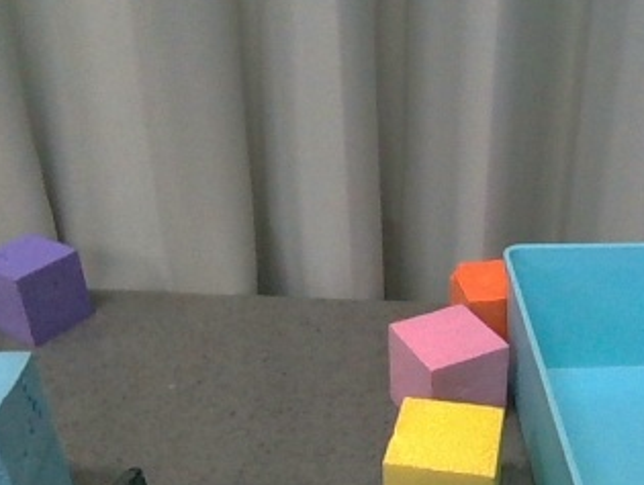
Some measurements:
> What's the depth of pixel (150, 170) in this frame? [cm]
69.5cm.
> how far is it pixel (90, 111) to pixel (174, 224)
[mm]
111mm.
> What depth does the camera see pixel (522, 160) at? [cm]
67.6cm.
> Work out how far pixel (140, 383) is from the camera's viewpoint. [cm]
61.6cm.
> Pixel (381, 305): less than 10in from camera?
No.
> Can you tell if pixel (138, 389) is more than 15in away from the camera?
Yes.
